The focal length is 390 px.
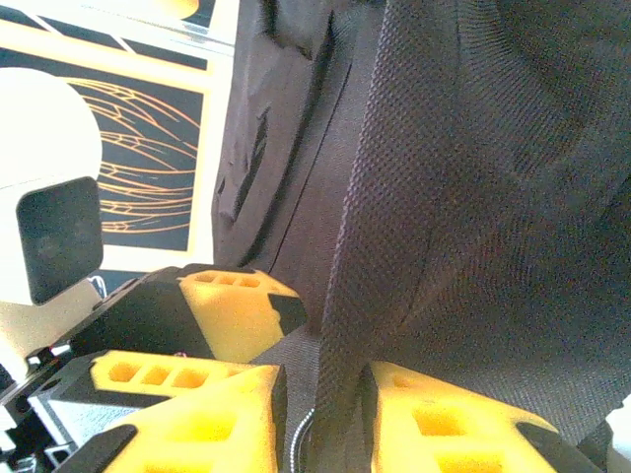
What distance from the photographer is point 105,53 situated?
687 mm

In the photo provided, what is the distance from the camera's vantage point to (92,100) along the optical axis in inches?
26.81

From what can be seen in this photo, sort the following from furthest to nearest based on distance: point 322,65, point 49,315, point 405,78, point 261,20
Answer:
point 261,20
point 322,65
point 49,315
point 405,78

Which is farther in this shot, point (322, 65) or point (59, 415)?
point (322, 65)

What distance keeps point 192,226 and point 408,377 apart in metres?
0.705

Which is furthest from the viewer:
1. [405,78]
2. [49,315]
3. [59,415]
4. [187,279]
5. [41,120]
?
[41,120]

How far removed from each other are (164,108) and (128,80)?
76 millimetres

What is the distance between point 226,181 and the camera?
1.277 feet

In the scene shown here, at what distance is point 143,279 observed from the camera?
197 mm

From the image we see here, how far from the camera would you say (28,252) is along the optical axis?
0.437 feet

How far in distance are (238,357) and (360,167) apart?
149 millimetres

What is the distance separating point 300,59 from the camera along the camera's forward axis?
0.253 metres

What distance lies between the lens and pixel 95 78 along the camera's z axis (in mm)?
682

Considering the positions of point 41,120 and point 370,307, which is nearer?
point 370,307

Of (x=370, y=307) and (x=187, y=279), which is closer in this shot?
(x=370, y=307)

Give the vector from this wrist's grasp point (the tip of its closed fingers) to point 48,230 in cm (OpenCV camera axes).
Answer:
(-9.9, -3.8, 4.8)

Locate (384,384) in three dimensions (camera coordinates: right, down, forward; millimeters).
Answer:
(14, 28, 77)

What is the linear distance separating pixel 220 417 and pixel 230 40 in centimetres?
79.6

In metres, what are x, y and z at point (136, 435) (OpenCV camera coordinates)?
(-0.028, 0.031, 0.061)

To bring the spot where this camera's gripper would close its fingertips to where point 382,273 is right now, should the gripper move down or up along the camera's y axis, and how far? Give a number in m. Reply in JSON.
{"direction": "up", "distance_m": 0.028}

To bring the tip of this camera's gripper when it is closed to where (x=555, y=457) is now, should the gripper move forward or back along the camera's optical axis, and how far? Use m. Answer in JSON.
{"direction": "back", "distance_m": 0.039}

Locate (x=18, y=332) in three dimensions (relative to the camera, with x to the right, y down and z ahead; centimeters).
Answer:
(-11.5, 3.6, 15.0)

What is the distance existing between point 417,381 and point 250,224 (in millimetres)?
267

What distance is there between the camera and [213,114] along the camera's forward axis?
75.3 cm

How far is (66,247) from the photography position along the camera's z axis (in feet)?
0.493

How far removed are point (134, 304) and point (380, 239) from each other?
0.147 meters

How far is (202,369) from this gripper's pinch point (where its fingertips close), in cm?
5.5
